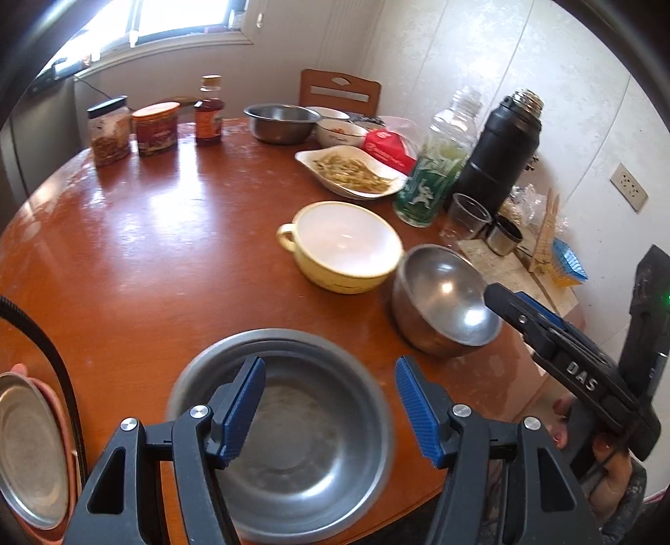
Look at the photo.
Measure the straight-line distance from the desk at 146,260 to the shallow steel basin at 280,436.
9.1 in
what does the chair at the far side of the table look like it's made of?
It looks like it's made of wood.
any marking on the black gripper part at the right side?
Yes, it has the letters DAS printed on it in white.
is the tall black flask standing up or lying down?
standing upright
